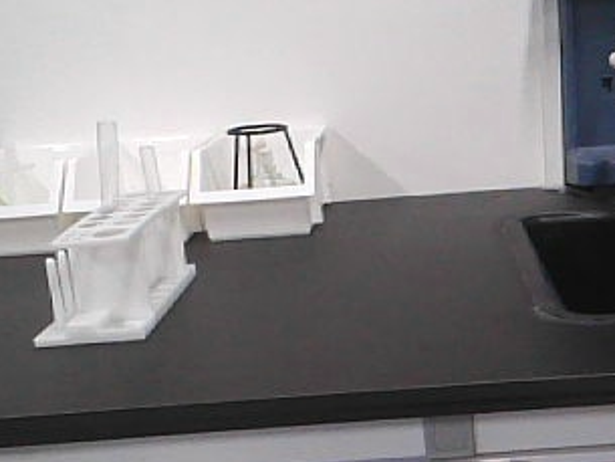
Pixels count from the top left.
**What depth does the camera see the surface at (168, 287) at? (in centimetres)**
I'd say 102.8 cm.

**quick q: the surface at (345, 307) farther from cam than the surface at (575, 196)?**
no

**At what distance from the camera does the surface at (470, 251) appear? (in centimetres)**
It's about 110.5 cm away.

**Could you estimate how far the surface at (309, 321) is from the camera? (in centimetres)**
It's roughly 91.3 cm from the lens.

**Tell me the distance from the camera to the surface at (251, 17). (in centimetres)**
Somewhere near 143.2 cm.

**Quick one: depth of the surface at (507, 172)? (in centimetres)**
Depth: 144.6 cm.

**What is the Euclidean distance between the surface at (470, 251) and the surface at (251, 17)? (in centimetres)**
About 52.8 cm.

